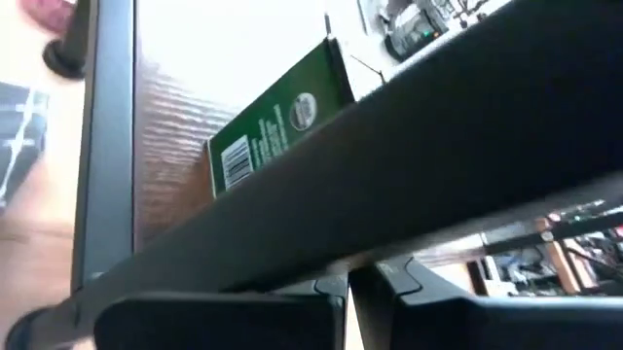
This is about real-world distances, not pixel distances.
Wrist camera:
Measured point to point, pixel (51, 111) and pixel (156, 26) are 4.8 inches apart.
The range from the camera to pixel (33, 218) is 7.2 inches.
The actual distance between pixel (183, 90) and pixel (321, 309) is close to 5.3 inches.
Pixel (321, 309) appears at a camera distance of 1.4 inches.
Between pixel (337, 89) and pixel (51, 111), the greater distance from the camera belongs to pixel (51, 111).
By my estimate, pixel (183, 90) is 5.6 inches from the camera.
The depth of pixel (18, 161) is 6.1 inches.
